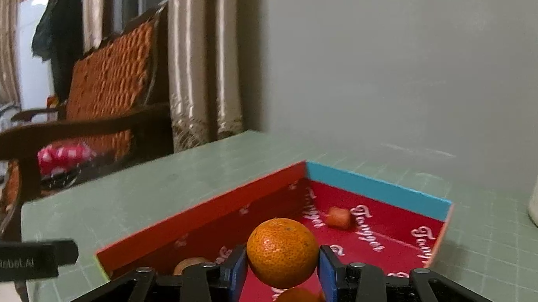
> left or right: which way does the orange near <283, 251> go to reach the box near <400, 224>?
right
> Does the orange near <283, 251> measure more than 4.6 cm in width? True or false?
false
> Which way does the box near <400, 224> need to move relative to the camera to reach the orange near <283, 251>, farther or closer?
closer
